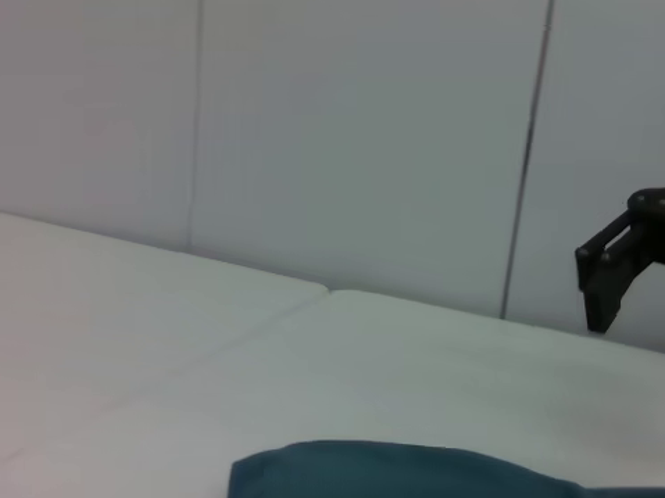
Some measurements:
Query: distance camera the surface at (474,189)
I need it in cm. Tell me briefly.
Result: 85.7 centimeters.
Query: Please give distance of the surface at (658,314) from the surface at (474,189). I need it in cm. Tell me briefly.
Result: 21.4 centimeters
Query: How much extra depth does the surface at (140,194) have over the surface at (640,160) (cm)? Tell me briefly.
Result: Just about 25.1 centimeters.
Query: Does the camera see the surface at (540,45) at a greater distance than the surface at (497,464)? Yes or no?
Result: Yes
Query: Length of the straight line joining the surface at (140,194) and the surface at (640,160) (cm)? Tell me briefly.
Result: The distance is about 57.5 centimeters.
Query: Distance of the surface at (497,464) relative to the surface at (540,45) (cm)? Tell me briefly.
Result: Close to 46.0 centimeters.
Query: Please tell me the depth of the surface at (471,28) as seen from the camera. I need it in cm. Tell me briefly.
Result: 83.0 centimeters from the camera.
